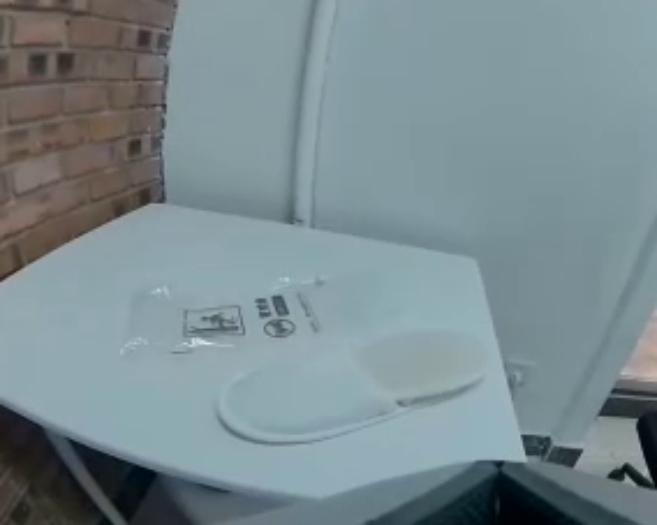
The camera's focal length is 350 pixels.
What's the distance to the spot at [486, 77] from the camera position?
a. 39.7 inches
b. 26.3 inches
b. 26.3 inches
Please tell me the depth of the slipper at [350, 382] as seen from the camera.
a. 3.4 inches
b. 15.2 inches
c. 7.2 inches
b. 15.2 inches
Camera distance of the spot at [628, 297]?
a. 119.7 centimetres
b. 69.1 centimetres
b. 69.1 centimetres
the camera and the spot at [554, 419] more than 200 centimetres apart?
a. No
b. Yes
a. No
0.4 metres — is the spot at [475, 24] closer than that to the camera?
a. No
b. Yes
a. No
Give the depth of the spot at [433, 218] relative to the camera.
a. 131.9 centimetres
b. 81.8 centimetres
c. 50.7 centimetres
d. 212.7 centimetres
b. 81.8 centimetres
